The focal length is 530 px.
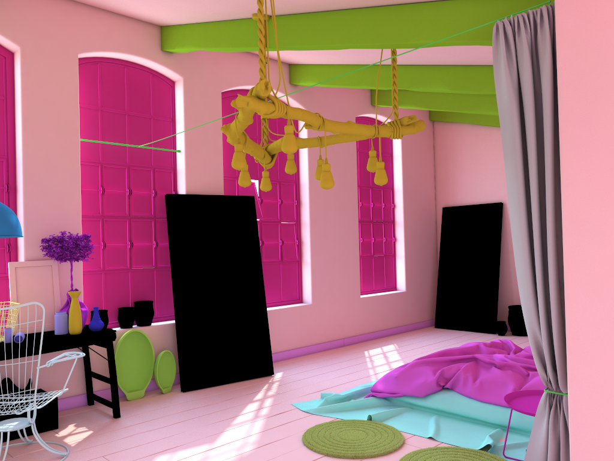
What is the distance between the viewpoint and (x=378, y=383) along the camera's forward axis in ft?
17.5

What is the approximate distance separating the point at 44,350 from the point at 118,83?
307 centimetres

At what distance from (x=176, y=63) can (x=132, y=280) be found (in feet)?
8.50

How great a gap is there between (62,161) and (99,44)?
1336mm

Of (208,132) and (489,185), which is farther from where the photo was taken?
(489,185)

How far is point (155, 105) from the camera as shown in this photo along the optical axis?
6.31m

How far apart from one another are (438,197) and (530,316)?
24.2 ft

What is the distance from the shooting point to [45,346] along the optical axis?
4.52m

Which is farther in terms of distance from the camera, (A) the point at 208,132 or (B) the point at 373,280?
(B) the point at 373,280

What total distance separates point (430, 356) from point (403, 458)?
171 centimetres

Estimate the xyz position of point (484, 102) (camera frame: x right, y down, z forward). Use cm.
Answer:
(246, -186, 737)

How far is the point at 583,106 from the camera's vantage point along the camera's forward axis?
8.44 ft

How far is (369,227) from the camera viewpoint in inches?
355

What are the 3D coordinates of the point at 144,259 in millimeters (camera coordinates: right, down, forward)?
(-1880, 265, 6139)

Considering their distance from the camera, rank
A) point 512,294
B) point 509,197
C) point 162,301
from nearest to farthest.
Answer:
point 509,197 < point 162,301 < point 512,294

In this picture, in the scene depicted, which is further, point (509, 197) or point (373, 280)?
point (373, 280)

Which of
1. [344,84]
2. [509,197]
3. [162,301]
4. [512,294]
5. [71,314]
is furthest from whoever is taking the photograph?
[512,294]

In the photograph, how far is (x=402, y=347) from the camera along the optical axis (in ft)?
26.0

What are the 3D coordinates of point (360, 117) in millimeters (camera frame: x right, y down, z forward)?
(888, -1985, 8902)

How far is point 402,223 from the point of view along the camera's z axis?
938 cm

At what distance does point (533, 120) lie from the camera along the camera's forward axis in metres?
2.80

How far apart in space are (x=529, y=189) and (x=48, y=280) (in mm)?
4366

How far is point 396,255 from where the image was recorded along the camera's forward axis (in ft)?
31.1
